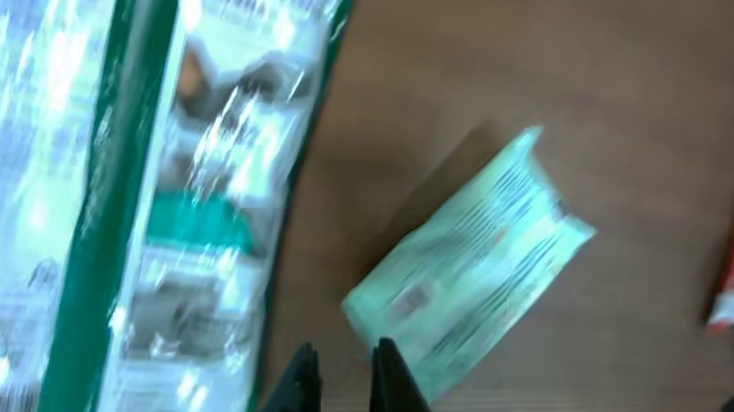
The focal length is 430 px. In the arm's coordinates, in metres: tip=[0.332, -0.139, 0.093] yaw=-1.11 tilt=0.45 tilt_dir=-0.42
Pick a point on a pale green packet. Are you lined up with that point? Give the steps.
Pale green packet: at (455, 284)
Going straight down, the gripper lands at: (269, 257)
Gap right in the picture ≈ 0.089 m
Gap up in the picture ≈ -0.021 m
Picture right, in the arm's axes = (cos(yaw), sin(yaw)) = (cos(-1.11), sin(-1.11)) = (0.445, -0.896)
Picture up, in the arm's axes = (-sin(yaw), cos(yaw)) = (0.896, 0.445)
Move = gap right * picture right + gap up * picture up = 0.089 * (0.445, -0.896) + (-0.021) * (0.896, 0.445) = (0.021, -0.089) m
New position = tip + move = (0.332, -0.139) + (0.021, -0.089) = (0.353, -0.228) m
Length of the move = sqrt(0.021^2 + (-0.089)^2) = 0.091 m
Lined up (within 0.02 m)? 0.091 >= 0.02, so no
